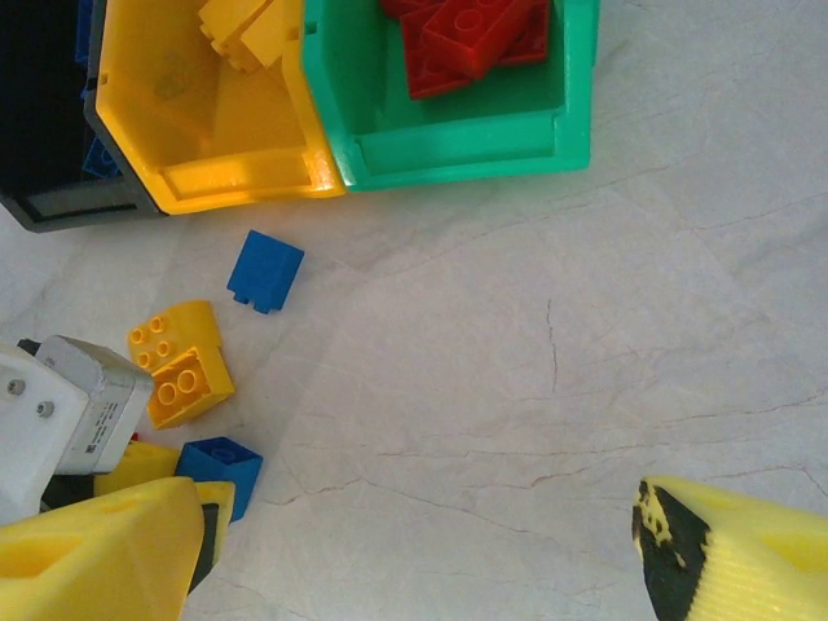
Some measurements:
The blue lego at 268,261 sits 22.6 cm from the gripper's fingertips.
In the wrist camera image, the vertical offset of the yellow bin at 205,104 from the gripper's pointing line is 4.9 cm up.
For the fingers to line up with the yellow bin at 205,104, the hand should shift 13.3 cm to the left.
The forward distance from the fingertips along the tool axis to the yellow bin at 205,104 is 28.0 cm.
